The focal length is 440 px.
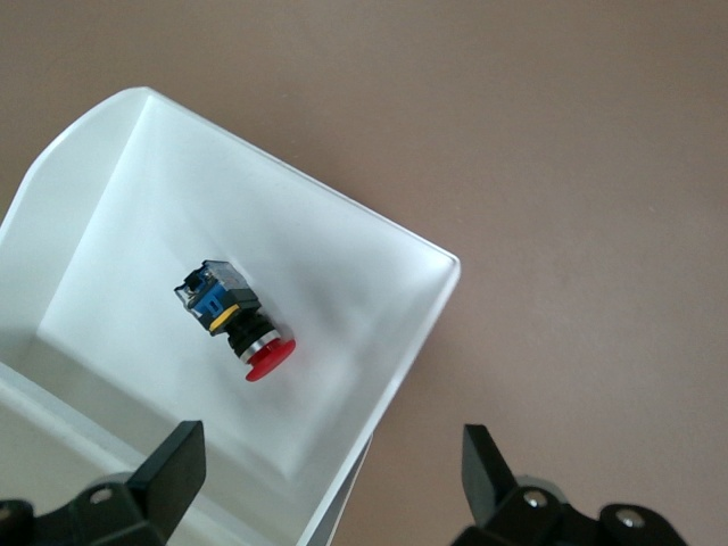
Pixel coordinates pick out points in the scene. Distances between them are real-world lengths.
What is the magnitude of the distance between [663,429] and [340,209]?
1.142 feet

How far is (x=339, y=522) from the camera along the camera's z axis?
451 millimetres

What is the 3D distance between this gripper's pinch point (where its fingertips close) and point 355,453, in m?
0.12

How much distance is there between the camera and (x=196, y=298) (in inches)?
10.88

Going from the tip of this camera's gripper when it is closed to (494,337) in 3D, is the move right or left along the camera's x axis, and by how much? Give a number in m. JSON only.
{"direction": "right", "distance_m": 0.131}

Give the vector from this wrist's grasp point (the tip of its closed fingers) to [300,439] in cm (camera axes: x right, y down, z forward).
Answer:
(-3.4, 5.3, 13.5)

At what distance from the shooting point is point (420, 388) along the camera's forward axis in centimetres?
42.9

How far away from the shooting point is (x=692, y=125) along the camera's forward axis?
0.37m

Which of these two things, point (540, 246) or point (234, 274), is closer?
point (234, 274)

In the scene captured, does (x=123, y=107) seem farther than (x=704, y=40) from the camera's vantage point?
No

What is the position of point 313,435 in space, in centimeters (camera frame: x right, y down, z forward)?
(-3.6, 10.8, 29.6)

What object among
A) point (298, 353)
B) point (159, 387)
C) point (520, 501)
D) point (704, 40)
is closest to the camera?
point (520, 501)

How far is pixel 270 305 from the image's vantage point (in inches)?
11.91

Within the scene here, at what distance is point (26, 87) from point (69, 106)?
0.205 feet

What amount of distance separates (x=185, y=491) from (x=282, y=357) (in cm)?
14.5

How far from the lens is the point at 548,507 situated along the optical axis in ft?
0.33

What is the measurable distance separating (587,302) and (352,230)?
241 mm

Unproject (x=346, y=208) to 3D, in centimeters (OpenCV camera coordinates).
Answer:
(-1.3, -4.3, 29.0)

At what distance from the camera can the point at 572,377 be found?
40.1 cm

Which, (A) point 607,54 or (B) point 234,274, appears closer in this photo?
(B) point 234,274

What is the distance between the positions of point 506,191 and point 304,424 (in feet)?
0.89

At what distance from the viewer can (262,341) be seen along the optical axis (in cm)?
27.3

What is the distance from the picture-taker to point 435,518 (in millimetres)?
432

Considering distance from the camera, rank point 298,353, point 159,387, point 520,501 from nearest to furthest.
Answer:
point 520,501 < point 298,353 < point 159,387

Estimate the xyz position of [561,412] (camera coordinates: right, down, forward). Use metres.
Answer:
(0.180, 0.127, 0.404)

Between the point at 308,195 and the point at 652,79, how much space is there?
1.054 ft

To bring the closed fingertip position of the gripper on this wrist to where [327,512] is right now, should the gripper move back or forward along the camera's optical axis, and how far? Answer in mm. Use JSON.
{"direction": "forward", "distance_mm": 108}
